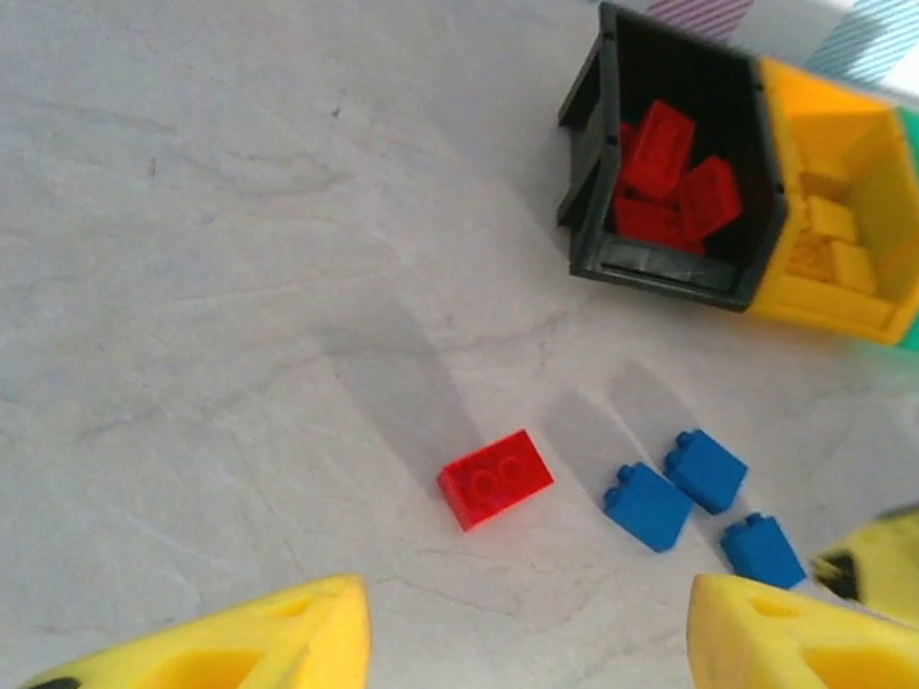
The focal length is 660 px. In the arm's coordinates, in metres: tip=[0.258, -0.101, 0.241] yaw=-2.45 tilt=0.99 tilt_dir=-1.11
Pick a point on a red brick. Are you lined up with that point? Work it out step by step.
Red brick: pixel (496, 479)
Spot straight below the gripper: (351, 679)
Gap right in the image ≈ 0.056 m
Gap up in the image ≈ 0.088 m
Image right, in the arm's axes = (cos(yaw), sin(yaw)) = (cos(-2.45), sin(-2.45)) = (-0.770, -0.638)
Image up, in the arm's axes = (-sin(yaw), cos(yaw)) = (0.638, -0.770)
Move = gap right × image right + gap up × image up = 0.056 × (-0.770, -0.638) + 0.088 × (0.638, -0.770) = (0.013, -0.103) m
Target = tip + move = (0.258, -0.101) + (0.013, -0.103) = (0.271, -0.204) m
Distance to move = √(0.013² + (-0.103)²) = 0.104 m
Lined up (within 0.02 m)? 0.104 ≥ 0.02, so no
